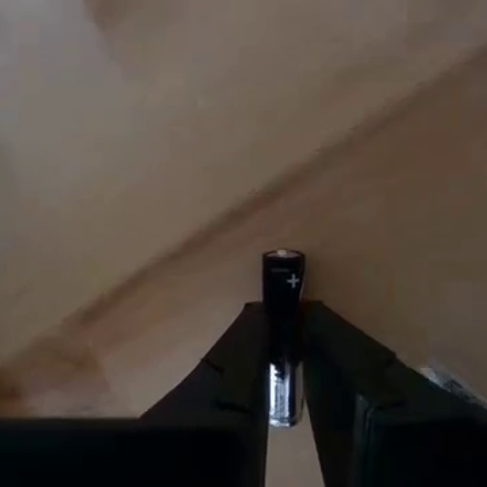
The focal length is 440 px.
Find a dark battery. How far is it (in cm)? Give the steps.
Location: (283, 276)
Endpoints: (284, 249), (284, 426)
Size in pixels = 426 − 249 = 177 px
Actual size ≈ 4.4 cm
Depth = focal length × actual size ÷ size in pixels = 440 × 4.4 ÷ 177 = 10.9 cm
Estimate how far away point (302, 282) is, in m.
0.11
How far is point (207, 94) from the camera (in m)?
0.11
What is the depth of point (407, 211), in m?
0.10
